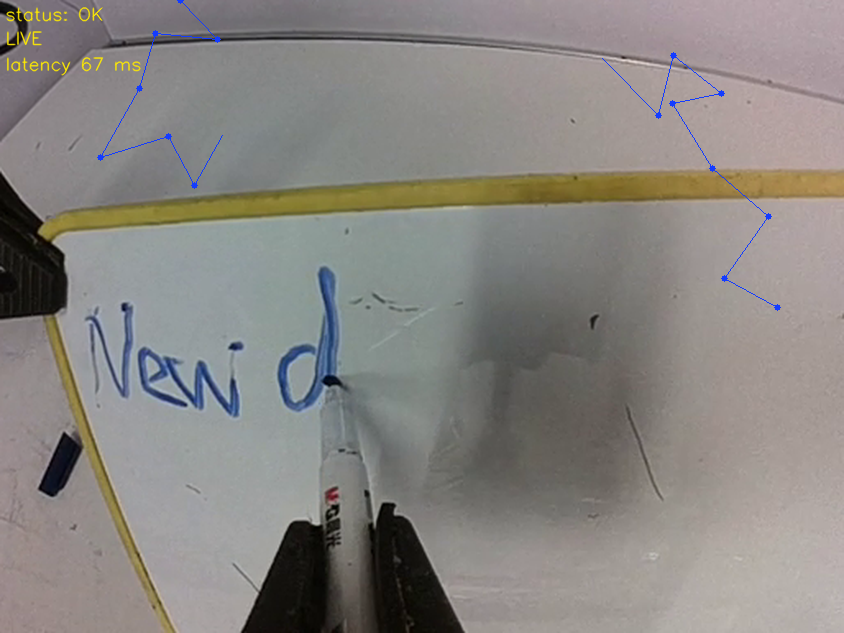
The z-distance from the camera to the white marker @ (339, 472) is 11 centimeters.
